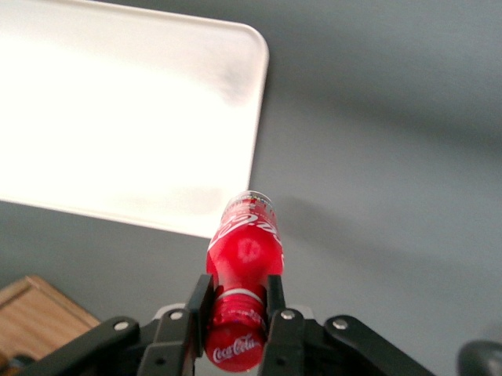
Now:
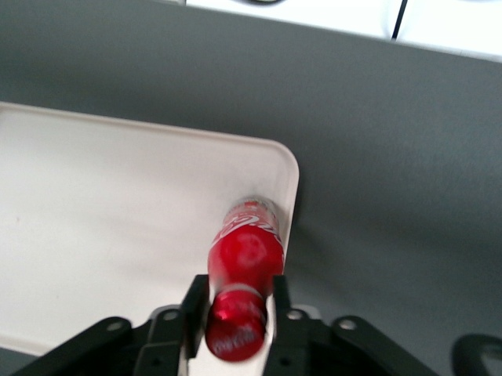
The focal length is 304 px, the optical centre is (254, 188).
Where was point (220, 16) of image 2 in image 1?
out of view
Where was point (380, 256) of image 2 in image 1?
[333, 127]
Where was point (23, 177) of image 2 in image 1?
[17, 61]
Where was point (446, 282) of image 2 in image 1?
[383, 147]
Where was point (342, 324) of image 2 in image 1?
on the gripper
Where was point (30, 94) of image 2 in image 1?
out of view
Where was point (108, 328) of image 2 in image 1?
on the gripper
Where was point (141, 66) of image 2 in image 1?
out of view
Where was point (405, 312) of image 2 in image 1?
[349, 171]
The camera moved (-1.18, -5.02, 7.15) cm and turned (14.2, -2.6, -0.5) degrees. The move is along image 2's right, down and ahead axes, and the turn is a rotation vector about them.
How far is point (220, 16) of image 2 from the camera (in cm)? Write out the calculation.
Match in image 1: out of view, so can't triangulate
Depth by eye ≈ 32.5 cm
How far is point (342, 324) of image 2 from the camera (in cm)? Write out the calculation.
Match in image 1: it moves with the camera, so can't triangulate
Depth by eye ≈ 10.2 cm
